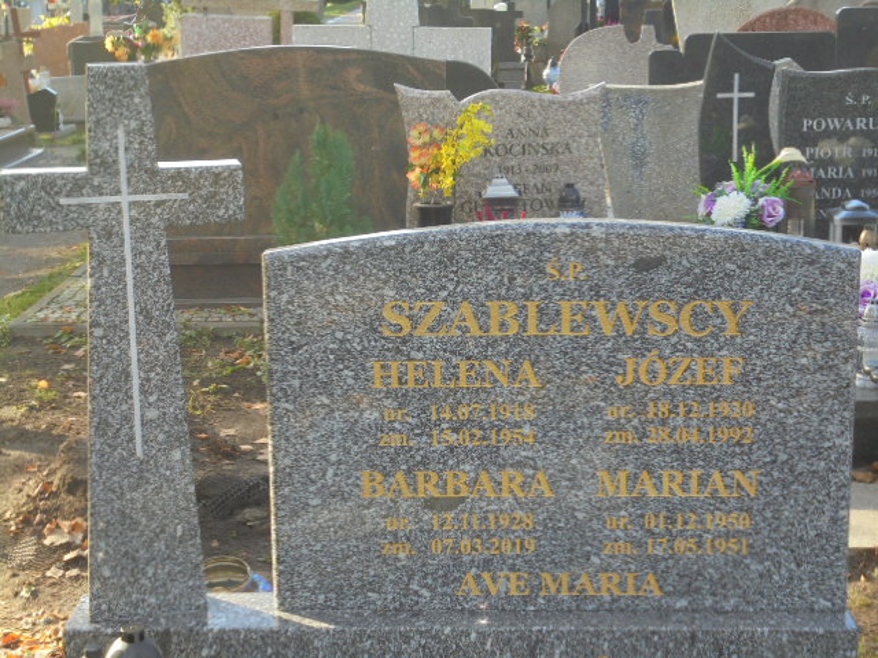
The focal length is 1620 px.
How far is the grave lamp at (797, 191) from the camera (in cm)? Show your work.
Edges: (791, 147), (804, 235)
Real size: about 28.8 cm
Apparent size = sqrt((804 - 791)^2 + (235 - 147)^2) = 89 px
Depth = focal length * real size / apparent size = 1620 * 28.8 / 89 = 524.2 cm
